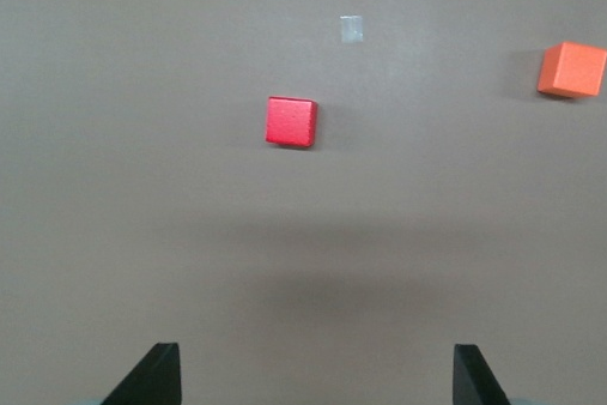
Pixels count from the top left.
<question>On a mirror-reversed display of this view, which side of the orange block seen at (571, 68) would the red block seen at (292, 121) show up on, right or left?</question>
<answer>Right.</answer>
<question>Suppose the red block seen at (292, 121) was accidentally set down in the orange block seen at (571, 68)'s spot. To return it, should it go right or left in this view?</question>
<answer>Left.</answer>
